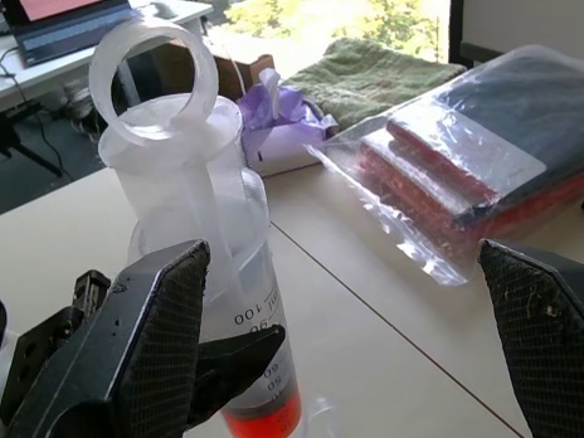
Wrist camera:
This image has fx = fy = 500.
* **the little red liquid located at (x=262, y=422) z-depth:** 202 mm
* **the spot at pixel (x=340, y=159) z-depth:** 542 mm
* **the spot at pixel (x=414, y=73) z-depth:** 667 mm
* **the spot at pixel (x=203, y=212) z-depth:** 137 mm
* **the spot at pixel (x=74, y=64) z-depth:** 1166 mm
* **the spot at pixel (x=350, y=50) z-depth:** 718 mm
